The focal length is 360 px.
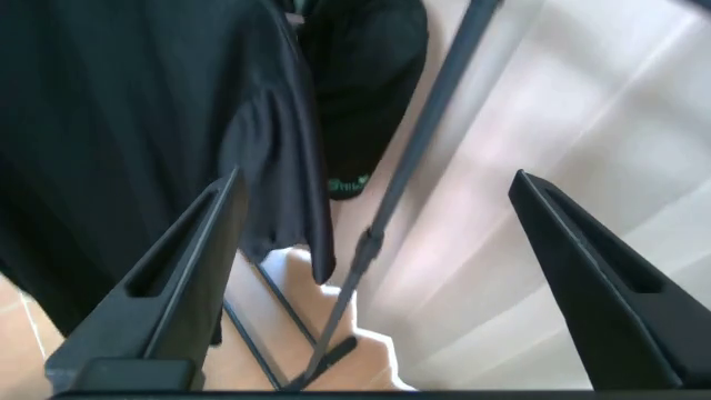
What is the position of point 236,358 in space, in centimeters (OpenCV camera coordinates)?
(-35.1, 47.0, 105.2)

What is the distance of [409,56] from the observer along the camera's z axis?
1.526ft

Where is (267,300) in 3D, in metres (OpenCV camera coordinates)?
(-0.287, 0.332, 1.178)

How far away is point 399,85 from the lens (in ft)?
1.657

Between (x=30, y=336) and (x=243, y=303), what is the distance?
55.5cm

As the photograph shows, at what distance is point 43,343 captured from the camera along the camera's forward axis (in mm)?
938

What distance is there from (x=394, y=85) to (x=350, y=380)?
3.032 ft

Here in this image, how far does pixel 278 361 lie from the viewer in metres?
1.073

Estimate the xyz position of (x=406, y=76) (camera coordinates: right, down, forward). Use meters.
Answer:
(0.072, -0.172, 0.495)

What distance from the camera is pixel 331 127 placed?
1.811ft

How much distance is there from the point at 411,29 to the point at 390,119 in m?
0.145

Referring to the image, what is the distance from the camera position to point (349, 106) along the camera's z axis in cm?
52.0

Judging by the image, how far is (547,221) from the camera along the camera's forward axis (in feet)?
0.419

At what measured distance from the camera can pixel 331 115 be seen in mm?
533

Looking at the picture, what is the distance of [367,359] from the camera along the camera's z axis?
3.715ft
